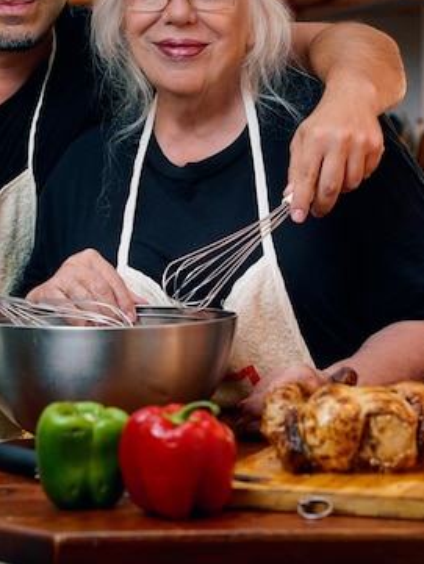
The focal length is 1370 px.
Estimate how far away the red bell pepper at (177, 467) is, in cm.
106.5
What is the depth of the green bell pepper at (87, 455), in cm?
109.5
